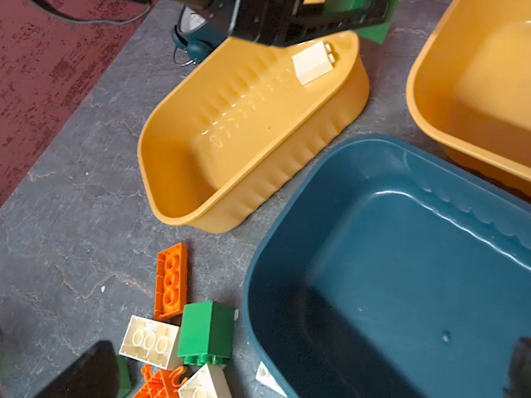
width of the green brick at (208, 318):
44 millimeters
distance camera to the green brick at (208, 318):
331 millimeters
